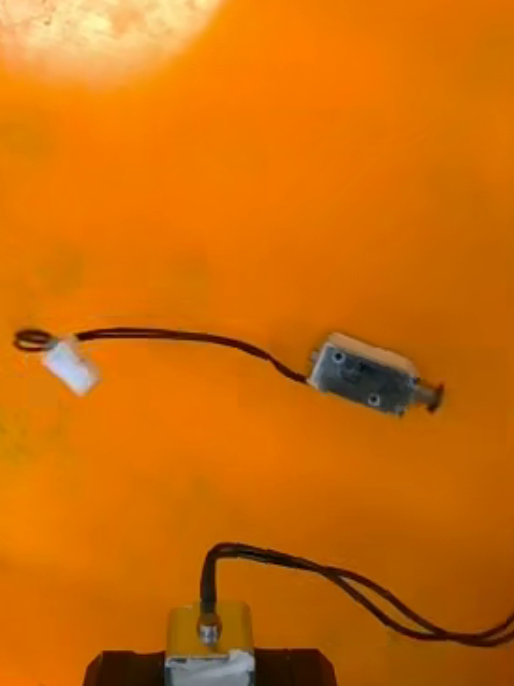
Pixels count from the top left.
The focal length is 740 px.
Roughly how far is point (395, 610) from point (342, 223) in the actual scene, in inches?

3.8

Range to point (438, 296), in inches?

6.2

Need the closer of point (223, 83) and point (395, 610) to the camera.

point (223, 83)

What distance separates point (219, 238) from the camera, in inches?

6.0

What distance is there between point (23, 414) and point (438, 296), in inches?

3.8

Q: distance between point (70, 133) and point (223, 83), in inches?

1.3

